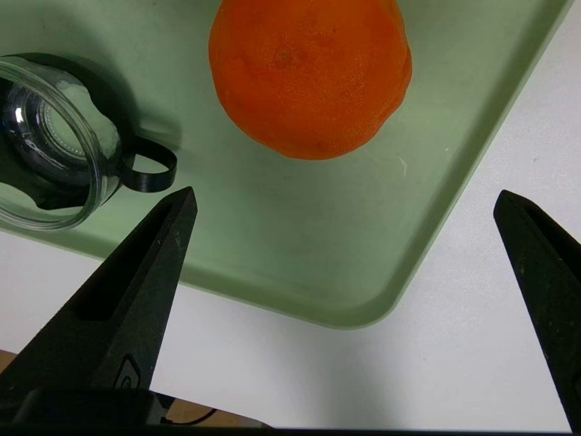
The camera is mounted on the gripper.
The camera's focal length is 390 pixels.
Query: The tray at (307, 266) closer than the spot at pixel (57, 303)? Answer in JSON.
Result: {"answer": true}
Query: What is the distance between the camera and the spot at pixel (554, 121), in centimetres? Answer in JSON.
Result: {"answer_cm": 18.6}
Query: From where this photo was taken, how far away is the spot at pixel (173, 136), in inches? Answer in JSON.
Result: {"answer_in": 8.3}
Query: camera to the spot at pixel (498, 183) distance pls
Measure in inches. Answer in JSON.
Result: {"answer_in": 8.0}
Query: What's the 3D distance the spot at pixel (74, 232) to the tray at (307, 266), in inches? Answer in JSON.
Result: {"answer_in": 5.9}
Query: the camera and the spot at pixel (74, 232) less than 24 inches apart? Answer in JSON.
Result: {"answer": true}
